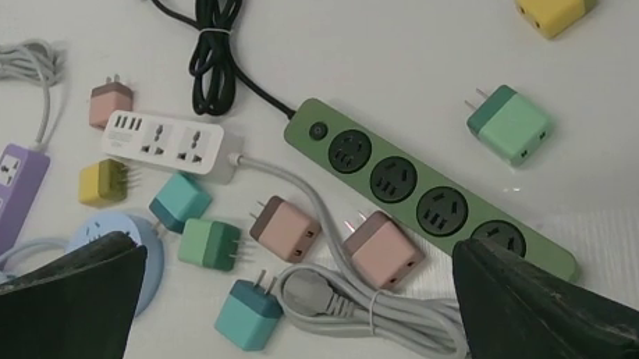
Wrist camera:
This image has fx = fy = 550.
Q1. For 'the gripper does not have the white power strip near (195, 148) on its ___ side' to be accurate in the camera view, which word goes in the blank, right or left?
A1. right

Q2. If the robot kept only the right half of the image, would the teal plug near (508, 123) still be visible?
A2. yes

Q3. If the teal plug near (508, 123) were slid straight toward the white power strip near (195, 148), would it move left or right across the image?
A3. left

